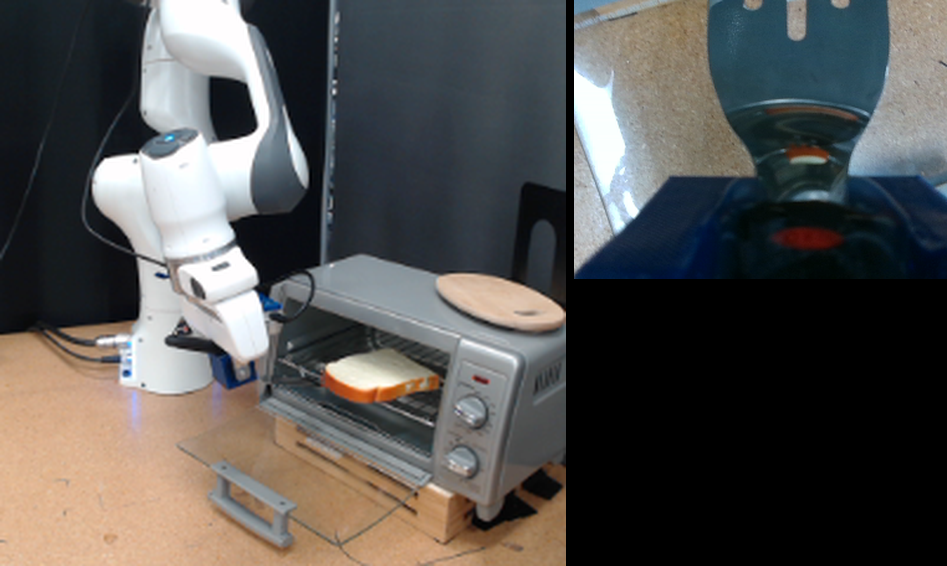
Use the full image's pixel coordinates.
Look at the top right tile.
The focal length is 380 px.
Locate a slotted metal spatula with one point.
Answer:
[800, 64]

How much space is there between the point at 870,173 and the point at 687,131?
12.1 centimetres

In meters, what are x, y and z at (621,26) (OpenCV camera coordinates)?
(-0.086, -0.070, 0.237)

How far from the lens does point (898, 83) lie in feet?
0.823

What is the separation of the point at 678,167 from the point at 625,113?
0.154ft

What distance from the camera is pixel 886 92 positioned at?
0.821ft

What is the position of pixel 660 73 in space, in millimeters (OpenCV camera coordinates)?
(-62, -41, 238)

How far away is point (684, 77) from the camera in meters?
0.240

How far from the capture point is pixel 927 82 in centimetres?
25.2

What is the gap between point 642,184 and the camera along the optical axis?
0.775ft

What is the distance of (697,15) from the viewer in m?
0.241

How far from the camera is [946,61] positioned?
25.3cm

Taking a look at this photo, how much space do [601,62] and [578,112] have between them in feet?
0.110

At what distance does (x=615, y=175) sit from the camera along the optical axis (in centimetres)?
23.5

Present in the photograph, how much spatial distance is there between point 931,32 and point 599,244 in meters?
0.251
